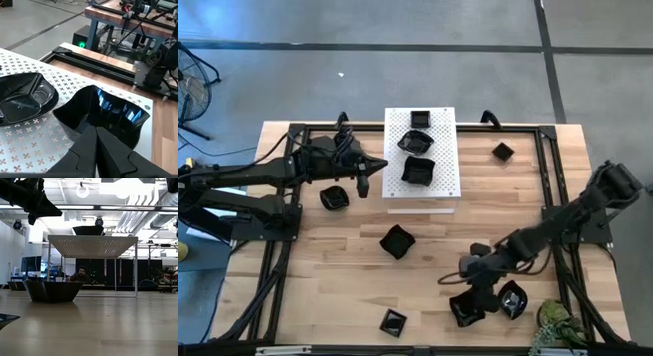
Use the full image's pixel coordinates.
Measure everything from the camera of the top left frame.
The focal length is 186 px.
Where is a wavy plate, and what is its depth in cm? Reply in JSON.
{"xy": [106, 111], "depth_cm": 24.1}
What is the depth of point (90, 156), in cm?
6.9
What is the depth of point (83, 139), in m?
0.086
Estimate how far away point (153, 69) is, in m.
0.624
